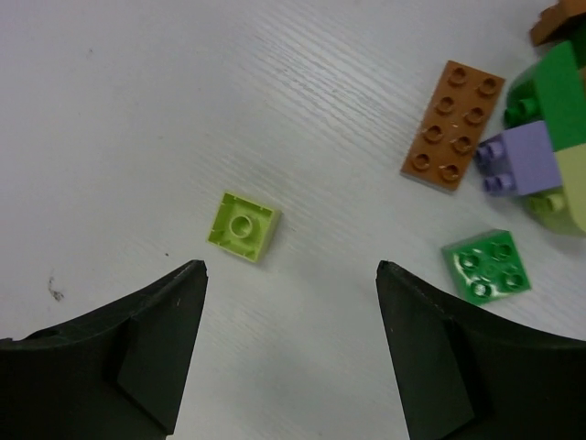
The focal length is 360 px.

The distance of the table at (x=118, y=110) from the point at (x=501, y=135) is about 8.7 in.
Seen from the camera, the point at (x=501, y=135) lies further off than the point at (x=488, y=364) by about 4.1 in.
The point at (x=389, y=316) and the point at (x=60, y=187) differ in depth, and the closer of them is the point at (x=389, y=316).
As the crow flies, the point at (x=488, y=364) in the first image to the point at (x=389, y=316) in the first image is 2.7 in.
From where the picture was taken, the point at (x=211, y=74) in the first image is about 8.6 in away.
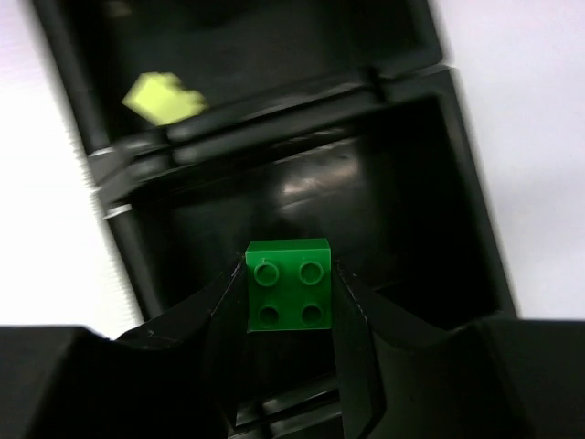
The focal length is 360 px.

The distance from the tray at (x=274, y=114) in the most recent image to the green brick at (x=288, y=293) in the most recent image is 2.8 in.
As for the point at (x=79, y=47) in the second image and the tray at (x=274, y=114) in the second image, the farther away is the point at (x=79, y=47) in the second image.
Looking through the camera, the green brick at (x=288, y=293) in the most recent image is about 5.3 in away.
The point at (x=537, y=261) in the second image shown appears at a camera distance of 9.6 in.
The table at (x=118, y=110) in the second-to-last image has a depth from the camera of 9.1 in.
